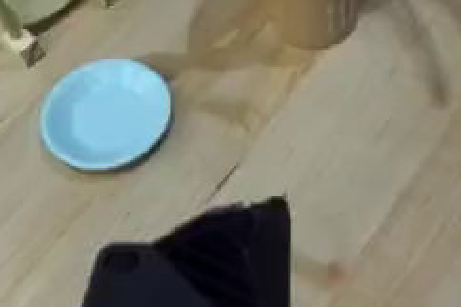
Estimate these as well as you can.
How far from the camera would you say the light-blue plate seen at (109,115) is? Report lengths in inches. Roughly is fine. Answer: Somewhere near 17 inches.
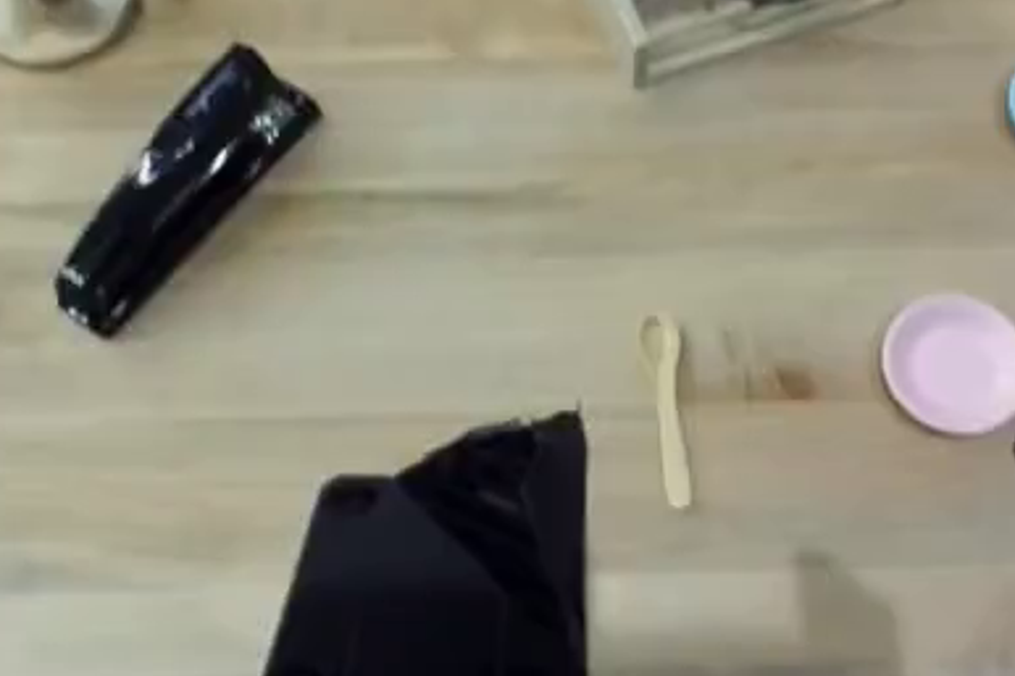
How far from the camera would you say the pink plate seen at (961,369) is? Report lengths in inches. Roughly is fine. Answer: Somewhere near 21 inches.
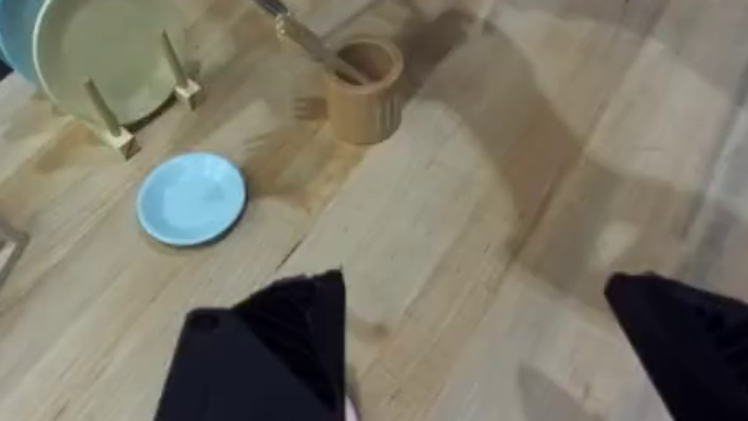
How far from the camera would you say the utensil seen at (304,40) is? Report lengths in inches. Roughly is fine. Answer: Somewhere near 16 inches.
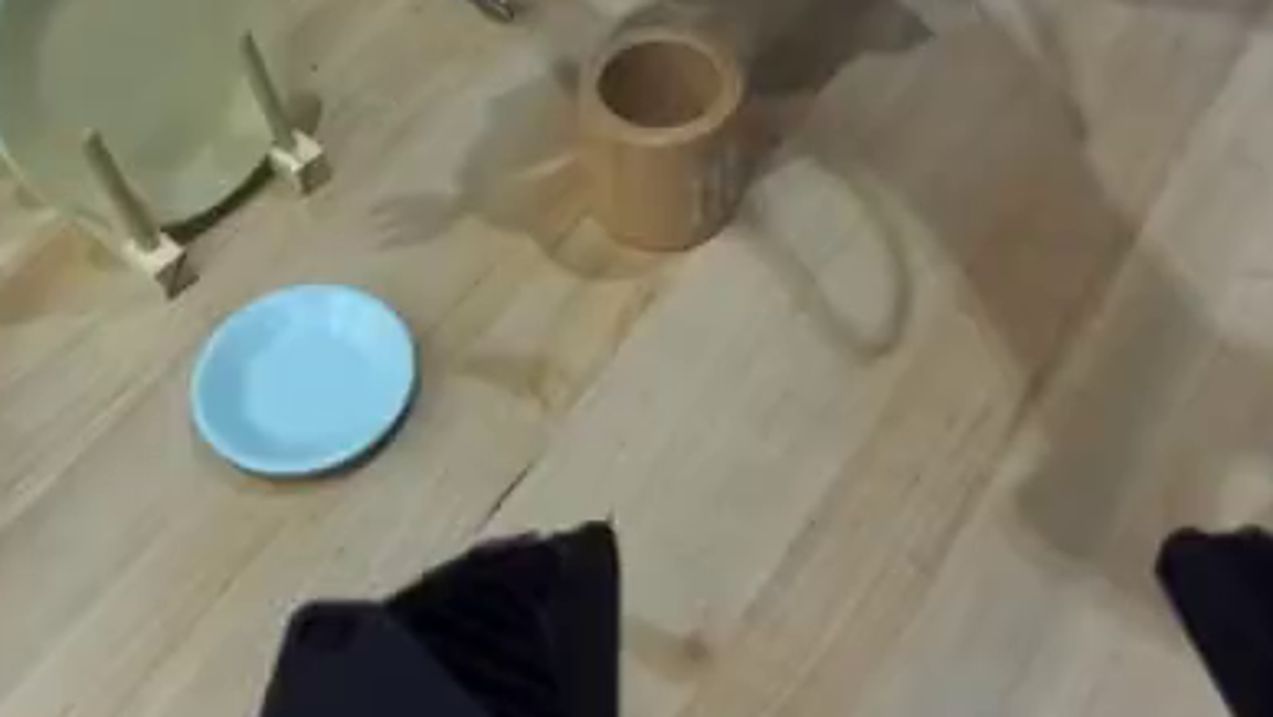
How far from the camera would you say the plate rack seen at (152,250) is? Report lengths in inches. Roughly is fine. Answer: Somewhere near 18 inches.
